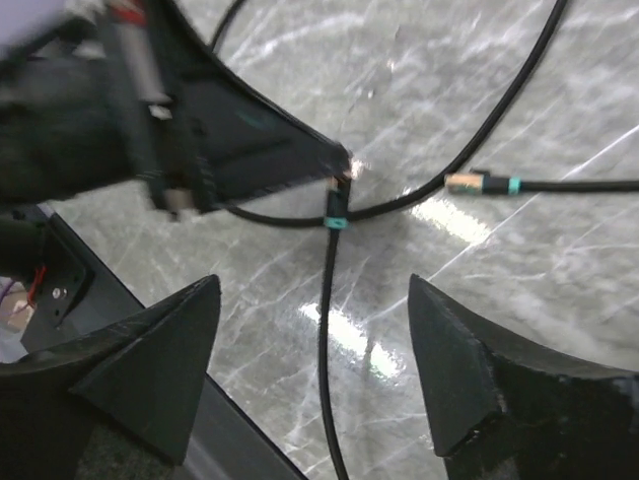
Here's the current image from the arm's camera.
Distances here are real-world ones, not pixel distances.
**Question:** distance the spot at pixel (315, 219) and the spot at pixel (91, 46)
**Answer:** 17.9 cm.

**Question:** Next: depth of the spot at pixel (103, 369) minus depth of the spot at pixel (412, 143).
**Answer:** -20.7 cm.

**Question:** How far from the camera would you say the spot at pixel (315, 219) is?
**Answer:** 30.0 cm.

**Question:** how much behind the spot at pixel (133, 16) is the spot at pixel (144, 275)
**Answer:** 22.4 cm.

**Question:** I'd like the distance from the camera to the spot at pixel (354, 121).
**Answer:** 30.6 cm.

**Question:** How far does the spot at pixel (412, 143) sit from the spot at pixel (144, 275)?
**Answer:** 26.8 cm.

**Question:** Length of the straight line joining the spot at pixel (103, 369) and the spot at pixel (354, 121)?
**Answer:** 26.8 cm.

